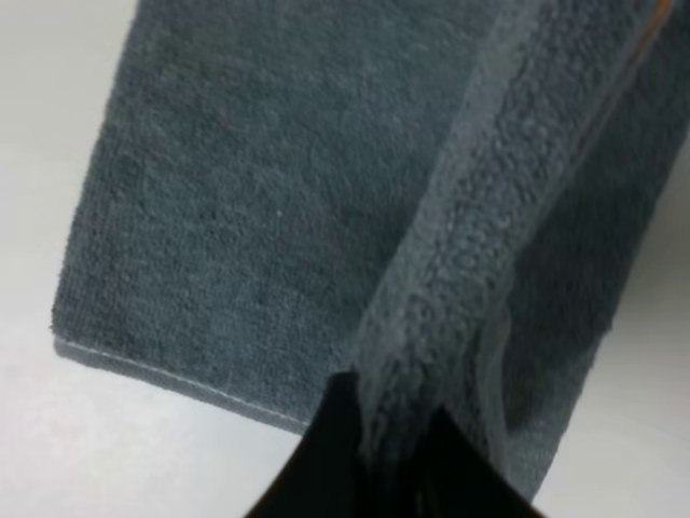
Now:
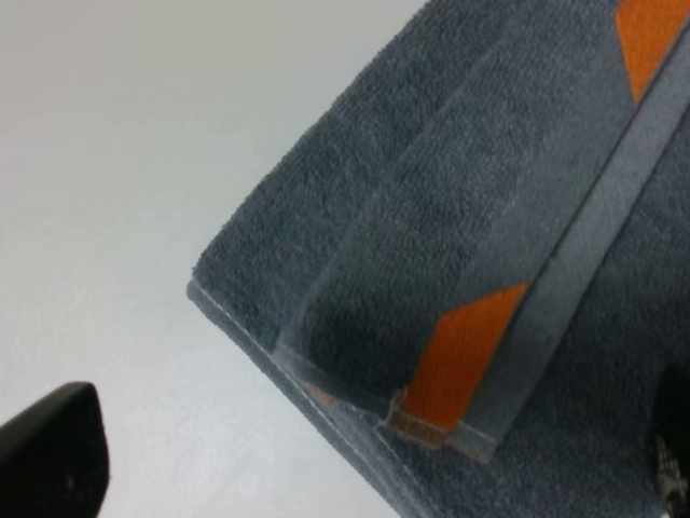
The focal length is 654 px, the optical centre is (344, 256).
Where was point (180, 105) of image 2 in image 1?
out of view
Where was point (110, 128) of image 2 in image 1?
out of view
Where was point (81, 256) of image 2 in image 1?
out of view
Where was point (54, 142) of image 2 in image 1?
out of view
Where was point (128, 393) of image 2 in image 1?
out of view
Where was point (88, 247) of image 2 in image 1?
out of view
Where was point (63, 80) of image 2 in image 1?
out of view
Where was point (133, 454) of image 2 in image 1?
out of view
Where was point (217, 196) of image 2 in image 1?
out of view
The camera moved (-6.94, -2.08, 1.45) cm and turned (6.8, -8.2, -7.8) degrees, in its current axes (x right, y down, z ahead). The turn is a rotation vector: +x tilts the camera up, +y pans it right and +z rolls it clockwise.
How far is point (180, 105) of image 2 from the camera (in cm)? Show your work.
In image 1: out of view, so can't triangulate
Depth by eye ~ 25.1 cm
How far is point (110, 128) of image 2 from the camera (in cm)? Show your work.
In image 1: out of view, so can't triangulate
Depth by eye ~ 25.5 cm
